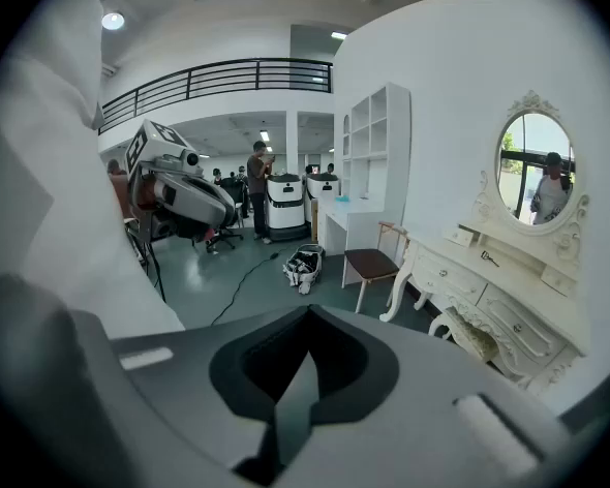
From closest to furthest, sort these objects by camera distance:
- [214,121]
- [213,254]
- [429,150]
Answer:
1. [429,150]
2. [213,254]
3. [214,121]

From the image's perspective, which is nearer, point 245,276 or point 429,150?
point 429,150

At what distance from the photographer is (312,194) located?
102.60 inches

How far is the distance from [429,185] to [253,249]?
2374 mm

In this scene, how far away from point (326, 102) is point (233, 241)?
340.3cm

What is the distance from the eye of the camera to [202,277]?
175.9 centimetres

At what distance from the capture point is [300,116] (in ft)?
9.518

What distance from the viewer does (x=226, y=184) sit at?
2.538m

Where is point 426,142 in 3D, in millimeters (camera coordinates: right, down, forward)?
(1051, -868, 972)

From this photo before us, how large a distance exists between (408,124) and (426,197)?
28.76 inches

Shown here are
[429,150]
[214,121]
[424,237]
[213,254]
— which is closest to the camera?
[424,237]

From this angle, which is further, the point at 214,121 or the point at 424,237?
the point at 214,121

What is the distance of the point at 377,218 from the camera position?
1386 millimetres

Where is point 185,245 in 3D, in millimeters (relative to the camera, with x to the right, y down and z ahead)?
(-2220, 57, 2517)

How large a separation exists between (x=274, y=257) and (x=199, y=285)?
1030 mm

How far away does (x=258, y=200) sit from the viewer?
2.438 meters

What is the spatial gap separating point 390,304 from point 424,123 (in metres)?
1.680

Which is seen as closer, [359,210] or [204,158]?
[359,210]

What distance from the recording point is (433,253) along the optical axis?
2.253 ft

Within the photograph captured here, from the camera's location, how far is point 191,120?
7.253 feet

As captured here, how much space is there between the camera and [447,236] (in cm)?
73.6

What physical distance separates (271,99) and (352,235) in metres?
3.077

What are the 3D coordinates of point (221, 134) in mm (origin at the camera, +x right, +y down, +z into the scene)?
(-2507, -3196, 3709)
